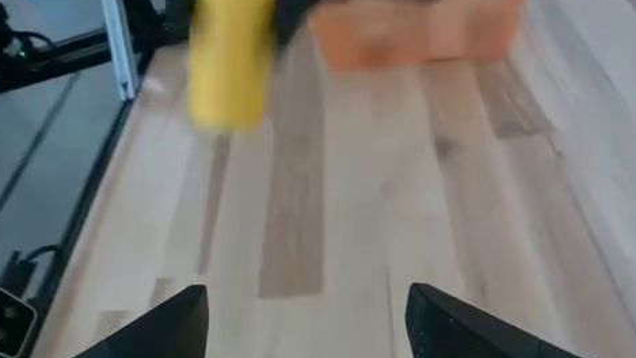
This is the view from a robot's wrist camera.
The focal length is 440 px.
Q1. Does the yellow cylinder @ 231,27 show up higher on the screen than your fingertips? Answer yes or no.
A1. Yes.

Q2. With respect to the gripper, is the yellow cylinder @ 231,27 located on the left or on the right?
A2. left

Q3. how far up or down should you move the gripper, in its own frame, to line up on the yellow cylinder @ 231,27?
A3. Up by 68 mm.

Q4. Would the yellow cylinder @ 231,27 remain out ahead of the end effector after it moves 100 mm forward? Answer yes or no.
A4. No.

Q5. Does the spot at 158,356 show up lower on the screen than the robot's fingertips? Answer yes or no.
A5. Yes.

